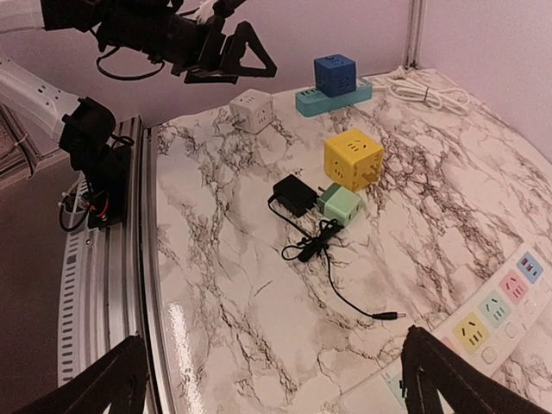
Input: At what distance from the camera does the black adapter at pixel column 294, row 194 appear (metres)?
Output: about 0.378m
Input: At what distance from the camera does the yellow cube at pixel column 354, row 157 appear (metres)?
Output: about 0.360m
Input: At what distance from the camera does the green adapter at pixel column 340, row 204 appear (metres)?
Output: about 0.356m
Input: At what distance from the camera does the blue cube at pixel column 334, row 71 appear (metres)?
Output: about 0.474m
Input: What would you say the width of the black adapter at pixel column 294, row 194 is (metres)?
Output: about 0.054m
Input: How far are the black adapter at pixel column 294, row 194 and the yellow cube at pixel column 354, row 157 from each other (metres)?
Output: about 0.089m
